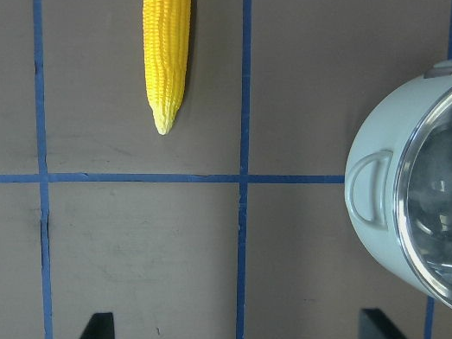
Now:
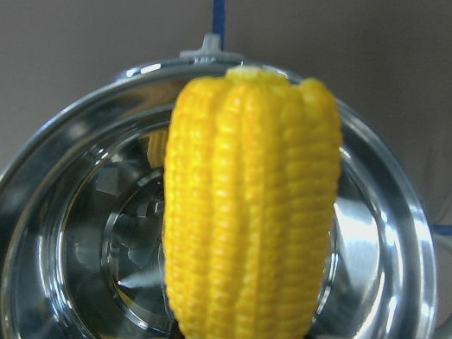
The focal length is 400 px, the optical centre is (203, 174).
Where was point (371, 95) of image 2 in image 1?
out of view
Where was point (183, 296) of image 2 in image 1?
moved
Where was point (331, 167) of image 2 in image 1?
moved
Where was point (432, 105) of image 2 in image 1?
out of view
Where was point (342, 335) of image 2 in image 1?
out of view
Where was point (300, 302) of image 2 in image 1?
moved
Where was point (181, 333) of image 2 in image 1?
on the gripper
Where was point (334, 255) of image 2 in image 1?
out of view
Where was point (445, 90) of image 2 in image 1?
out of view
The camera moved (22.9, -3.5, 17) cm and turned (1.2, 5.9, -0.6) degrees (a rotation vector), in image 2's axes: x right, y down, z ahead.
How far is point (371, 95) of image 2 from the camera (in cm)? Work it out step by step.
Same point in image 1: out of view, so can't triangulate
Depth ≈ 34.3 cm
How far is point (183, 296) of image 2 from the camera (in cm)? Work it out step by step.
Same point in image 1: it moved, so can't triangulate
Depth ≈ 11.2 cm
